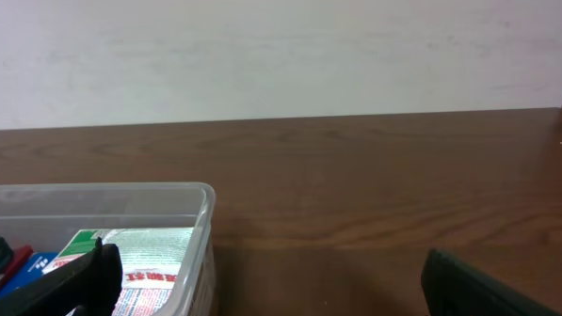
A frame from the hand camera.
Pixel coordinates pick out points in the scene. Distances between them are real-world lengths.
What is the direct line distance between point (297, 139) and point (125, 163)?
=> 30.4 cm.
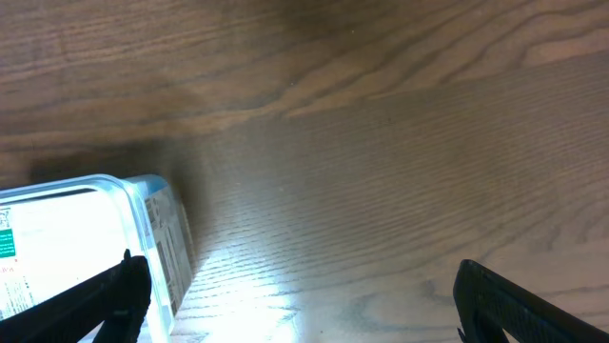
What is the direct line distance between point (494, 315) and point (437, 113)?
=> 23.4 cm.
